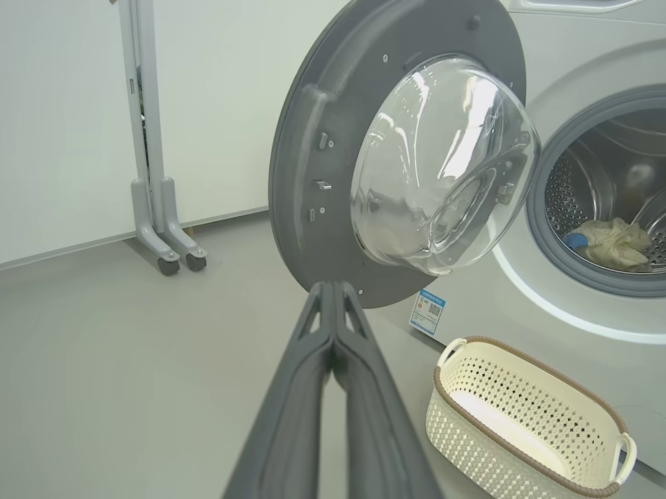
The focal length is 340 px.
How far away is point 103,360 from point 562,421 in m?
0.921

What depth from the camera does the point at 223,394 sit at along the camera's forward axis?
0.668m

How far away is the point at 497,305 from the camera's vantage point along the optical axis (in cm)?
72.2

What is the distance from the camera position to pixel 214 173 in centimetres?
116.6

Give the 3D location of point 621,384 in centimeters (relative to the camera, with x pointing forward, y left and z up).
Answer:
(60.3, -52.4, -24.7)

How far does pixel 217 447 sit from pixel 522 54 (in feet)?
2.511

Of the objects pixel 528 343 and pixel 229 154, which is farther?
pixel 229 154

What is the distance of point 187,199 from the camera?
1.148 meters

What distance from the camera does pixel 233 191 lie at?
1.256 metres

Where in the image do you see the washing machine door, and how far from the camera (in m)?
[304,208], 0.380 m

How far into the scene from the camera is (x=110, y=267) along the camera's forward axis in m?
1.009

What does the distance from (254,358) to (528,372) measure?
0.566 meters

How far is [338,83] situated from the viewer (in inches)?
13.15

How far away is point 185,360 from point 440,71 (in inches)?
28.29

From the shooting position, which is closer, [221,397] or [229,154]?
[221,397]

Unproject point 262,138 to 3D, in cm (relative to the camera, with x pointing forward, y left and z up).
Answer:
(122.4, 25.7, 40.4)

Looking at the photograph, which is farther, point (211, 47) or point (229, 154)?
point (229, 154)

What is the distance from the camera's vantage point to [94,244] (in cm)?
100.8
